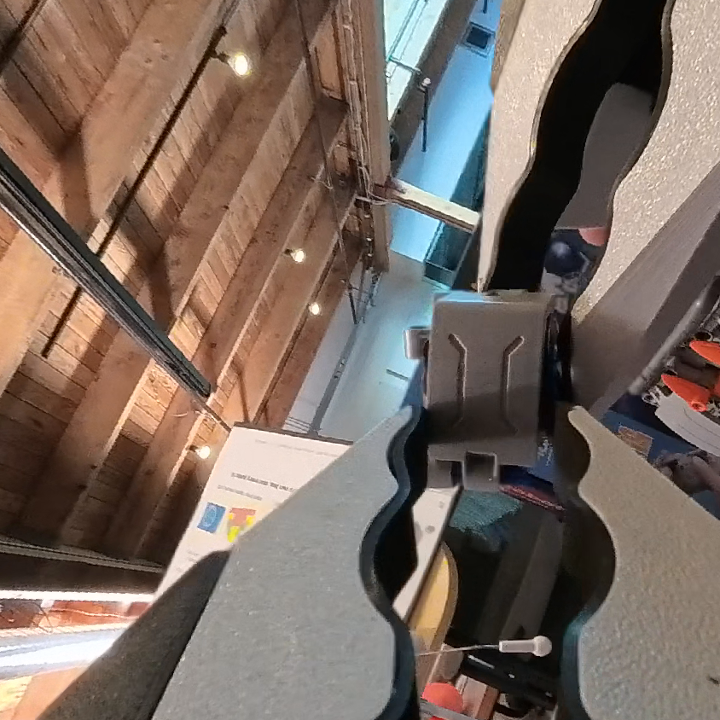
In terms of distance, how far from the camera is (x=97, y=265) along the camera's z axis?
152.11 inches

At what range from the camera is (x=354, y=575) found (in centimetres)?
8.7

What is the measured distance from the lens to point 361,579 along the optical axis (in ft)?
0.284

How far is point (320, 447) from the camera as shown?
524mm

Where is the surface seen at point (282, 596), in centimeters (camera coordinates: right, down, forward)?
(-0.9, 3.0, 8.5)

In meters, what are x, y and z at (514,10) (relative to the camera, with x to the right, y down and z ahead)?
(0.038, -0.078, 0.171)

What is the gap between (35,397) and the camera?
4.560 metres

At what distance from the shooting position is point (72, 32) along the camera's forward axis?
398.8cm

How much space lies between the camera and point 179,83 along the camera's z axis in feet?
14.118

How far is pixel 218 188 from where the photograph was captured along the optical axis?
551.9cm

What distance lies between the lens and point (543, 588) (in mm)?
1482
